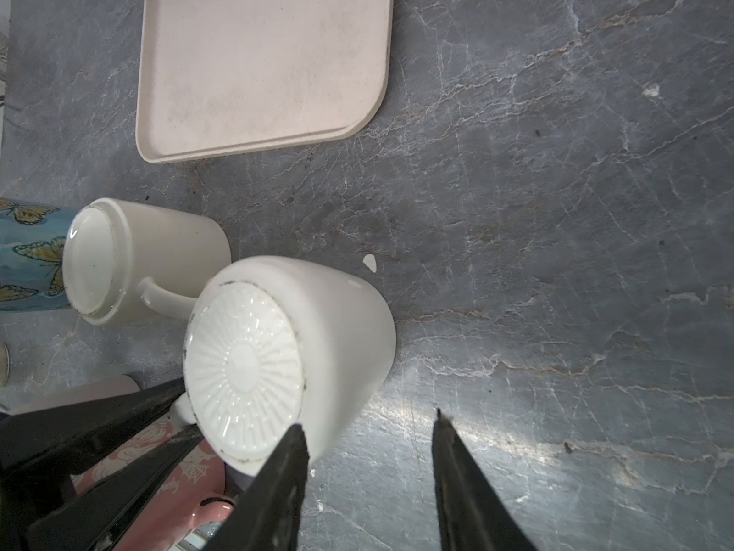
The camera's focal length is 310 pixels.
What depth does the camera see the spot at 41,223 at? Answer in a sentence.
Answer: The spot at 41,223 has a depth from the camera of 240 mm.
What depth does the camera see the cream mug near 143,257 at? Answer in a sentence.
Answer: The cream mug near 143,257 has a depth from the camera of 203 mm.
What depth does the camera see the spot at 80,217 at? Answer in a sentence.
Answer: The spot at 80,217 has a depth from the camera of 215 mm.
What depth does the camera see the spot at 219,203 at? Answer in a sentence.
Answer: The spot at 219,203 has a depth from the camera of 272 mm.
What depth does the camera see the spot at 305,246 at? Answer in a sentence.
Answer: The spot at 305,246 has a depth from the camera of 230 mm.
